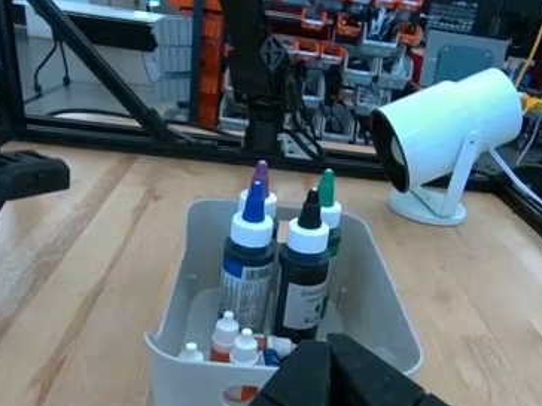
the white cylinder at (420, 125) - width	0.082 m
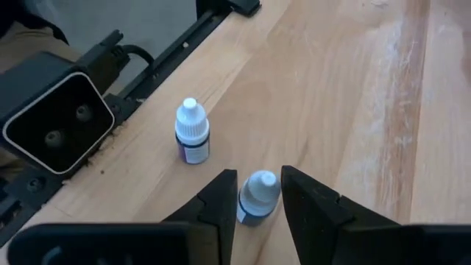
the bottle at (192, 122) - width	0.017 m
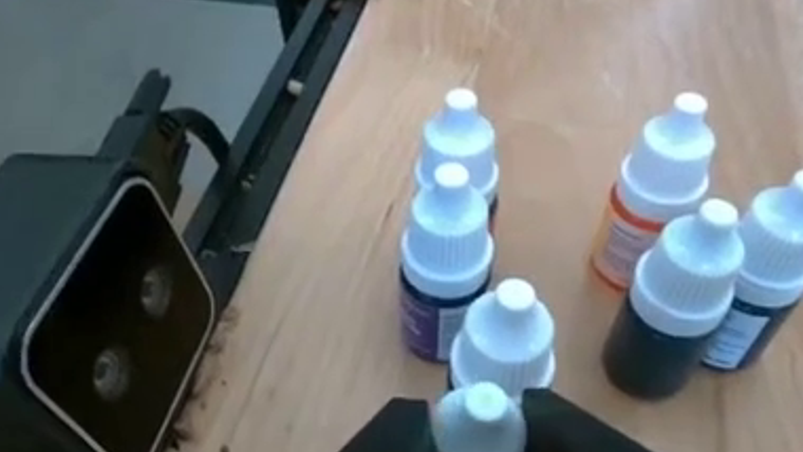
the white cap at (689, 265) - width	0.015 m
